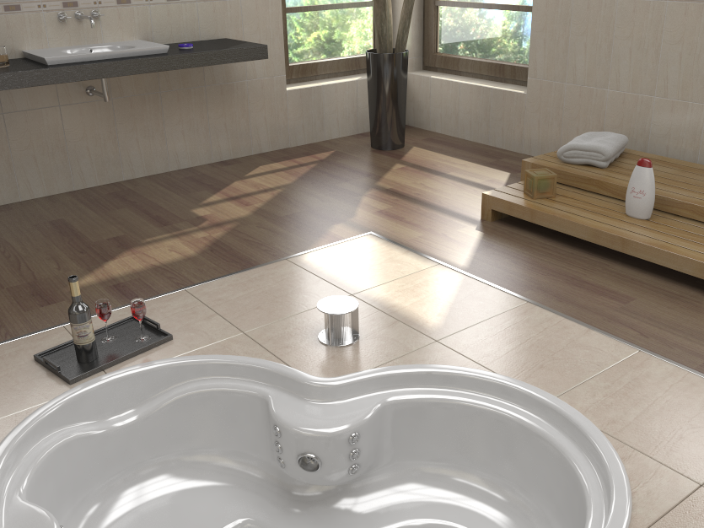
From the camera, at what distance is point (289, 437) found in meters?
2.32

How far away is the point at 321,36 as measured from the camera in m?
5.38

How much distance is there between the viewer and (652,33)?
4.03 meters

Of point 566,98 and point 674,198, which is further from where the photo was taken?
point 566,98

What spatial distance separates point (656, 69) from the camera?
4.07 metres

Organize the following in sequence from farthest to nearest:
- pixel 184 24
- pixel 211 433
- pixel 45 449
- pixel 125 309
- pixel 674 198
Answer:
pixel 184 24 > pixel 674 198 > pixel 125 309 > pixel 211 433 > pixel 45 449

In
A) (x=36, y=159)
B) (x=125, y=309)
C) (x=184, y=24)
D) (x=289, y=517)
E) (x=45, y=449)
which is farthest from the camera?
(x=184, y=24)

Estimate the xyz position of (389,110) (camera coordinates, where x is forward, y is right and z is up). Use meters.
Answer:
(5.02, 0.25, 1.03)

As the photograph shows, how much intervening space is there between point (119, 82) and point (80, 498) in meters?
2.76

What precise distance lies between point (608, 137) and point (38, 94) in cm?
313

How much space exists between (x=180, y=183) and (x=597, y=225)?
2472 millimetres

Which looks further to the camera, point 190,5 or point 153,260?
point 190,5

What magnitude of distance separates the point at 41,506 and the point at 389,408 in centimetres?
108

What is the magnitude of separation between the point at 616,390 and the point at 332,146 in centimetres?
332

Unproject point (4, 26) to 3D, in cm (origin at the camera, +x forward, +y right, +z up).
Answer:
(396, -183, 125)

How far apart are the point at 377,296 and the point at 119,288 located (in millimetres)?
1088

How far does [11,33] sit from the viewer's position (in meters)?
3.99

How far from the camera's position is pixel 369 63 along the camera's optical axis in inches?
195

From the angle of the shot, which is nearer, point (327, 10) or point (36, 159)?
point (36, 159)

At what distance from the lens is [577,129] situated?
458cm

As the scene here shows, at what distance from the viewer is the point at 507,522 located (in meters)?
2.36

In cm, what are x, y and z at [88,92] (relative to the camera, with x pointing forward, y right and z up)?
(431, -151, 98)

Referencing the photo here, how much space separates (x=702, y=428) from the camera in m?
2.15
